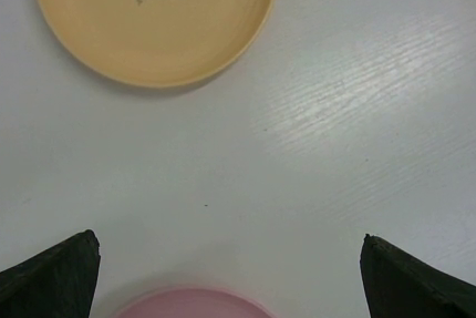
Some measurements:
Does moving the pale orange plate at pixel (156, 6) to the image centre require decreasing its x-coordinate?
no
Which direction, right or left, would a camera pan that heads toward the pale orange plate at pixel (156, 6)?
left
